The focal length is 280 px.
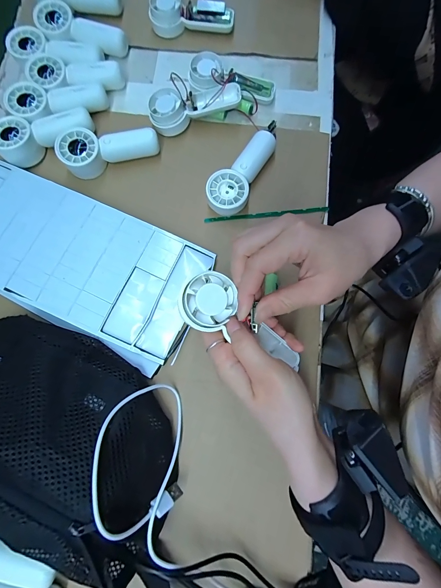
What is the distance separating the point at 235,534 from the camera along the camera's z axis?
278 mm

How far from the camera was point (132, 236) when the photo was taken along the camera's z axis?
0.30m

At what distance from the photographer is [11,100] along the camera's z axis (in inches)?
12.20

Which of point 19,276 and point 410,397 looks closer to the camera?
point 410,397

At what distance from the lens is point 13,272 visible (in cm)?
29.3

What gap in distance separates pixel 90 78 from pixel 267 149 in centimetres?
23.4

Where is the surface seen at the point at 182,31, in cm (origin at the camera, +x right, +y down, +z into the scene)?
(-5.1, -35.6, 35.4)

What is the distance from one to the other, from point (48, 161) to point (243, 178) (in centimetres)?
23.9

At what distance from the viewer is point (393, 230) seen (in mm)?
231

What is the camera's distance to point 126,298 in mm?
293

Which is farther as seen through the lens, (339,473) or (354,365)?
(354,365)

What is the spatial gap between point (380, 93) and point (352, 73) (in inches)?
2.24

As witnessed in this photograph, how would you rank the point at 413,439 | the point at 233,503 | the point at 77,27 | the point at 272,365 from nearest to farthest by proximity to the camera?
the point at 272,365
the point at 413,439
the point at 233,503
the point at 77,27

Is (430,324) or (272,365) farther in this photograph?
(430,324)

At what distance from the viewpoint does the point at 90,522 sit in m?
0.21

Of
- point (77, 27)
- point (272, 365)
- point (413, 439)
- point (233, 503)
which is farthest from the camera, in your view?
point (77, 27)

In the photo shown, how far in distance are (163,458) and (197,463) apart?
0.122ft

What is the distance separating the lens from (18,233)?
0.994 feet

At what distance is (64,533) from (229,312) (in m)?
0.20

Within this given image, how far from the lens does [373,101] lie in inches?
17.23

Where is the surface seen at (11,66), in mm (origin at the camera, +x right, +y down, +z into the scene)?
(-273, -298, 345)

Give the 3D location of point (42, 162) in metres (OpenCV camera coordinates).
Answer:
(-0.217, -0.161, 0.328)

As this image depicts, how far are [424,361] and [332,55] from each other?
39.7cm
